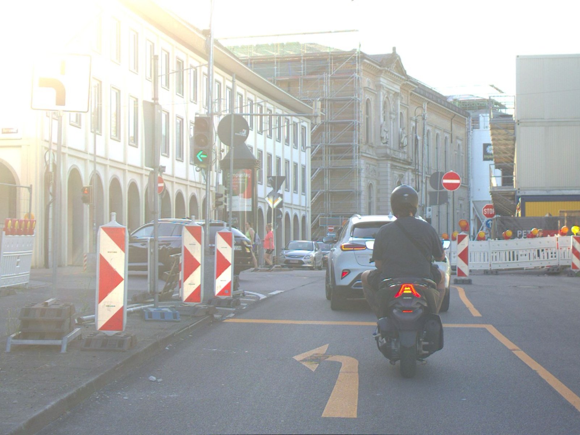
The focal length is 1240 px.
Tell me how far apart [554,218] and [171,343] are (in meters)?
32.8

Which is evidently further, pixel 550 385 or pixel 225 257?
pixel 225 257

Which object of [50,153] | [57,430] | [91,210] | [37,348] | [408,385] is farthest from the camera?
[91,210]

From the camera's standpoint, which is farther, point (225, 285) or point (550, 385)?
point (225, 285)

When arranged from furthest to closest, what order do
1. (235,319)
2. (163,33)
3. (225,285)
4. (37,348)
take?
(163,33)
(225,285)
(235,319)
(37,348)

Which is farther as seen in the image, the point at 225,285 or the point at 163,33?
the point at 163,33

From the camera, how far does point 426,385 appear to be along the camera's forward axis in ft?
35.2

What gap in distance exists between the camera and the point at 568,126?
51074 mm

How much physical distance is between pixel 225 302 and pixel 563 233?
26380mm

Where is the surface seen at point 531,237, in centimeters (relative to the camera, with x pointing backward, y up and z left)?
(-4453, -72, -869)

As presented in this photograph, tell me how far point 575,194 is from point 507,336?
39.2 metres

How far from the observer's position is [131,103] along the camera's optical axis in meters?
52.4

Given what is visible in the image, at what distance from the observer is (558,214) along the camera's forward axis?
48.3m

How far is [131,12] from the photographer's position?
52.4 m

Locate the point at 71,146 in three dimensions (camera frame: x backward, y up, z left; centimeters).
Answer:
(-4441, 253, 780)

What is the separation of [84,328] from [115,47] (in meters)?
37.4

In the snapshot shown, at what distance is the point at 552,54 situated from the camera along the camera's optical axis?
2019 inches

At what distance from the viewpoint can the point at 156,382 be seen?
10.5 metres

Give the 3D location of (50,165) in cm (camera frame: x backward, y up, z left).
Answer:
(-4220, 174, 811)

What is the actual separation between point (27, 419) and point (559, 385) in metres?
4.92

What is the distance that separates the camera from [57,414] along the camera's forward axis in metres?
8.49

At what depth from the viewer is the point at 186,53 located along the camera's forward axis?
6094cm

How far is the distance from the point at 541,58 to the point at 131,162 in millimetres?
17569
